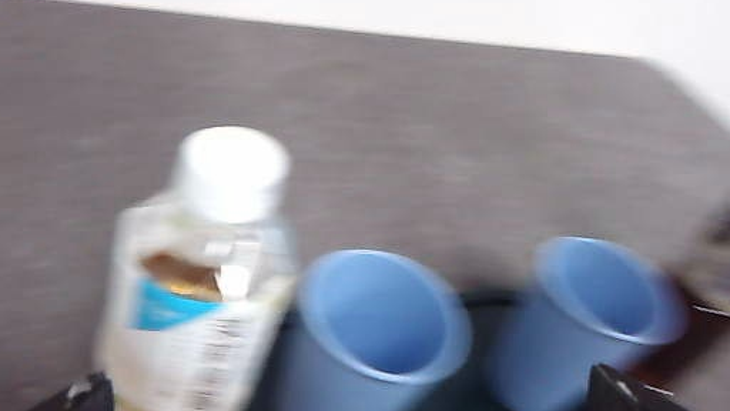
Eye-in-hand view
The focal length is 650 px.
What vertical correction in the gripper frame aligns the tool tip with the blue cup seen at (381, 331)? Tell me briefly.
Move 11.3 centimetres down.
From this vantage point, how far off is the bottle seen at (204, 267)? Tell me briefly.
Its depth is about 20.0 centimetres.
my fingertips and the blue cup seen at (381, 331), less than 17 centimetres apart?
no
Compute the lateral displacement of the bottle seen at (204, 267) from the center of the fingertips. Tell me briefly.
About 4.7 centimetres to the left.
